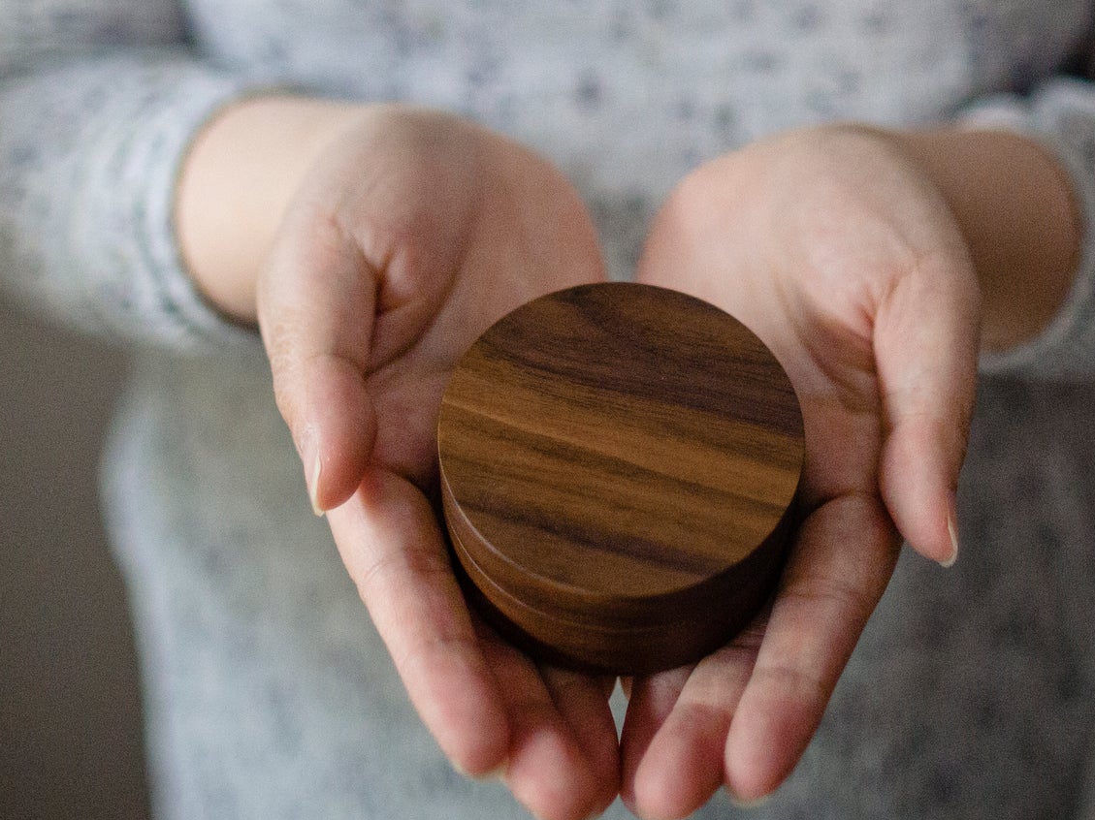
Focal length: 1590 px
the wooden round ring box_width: 7.8 cm
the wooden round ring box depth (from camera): 32.0 cm
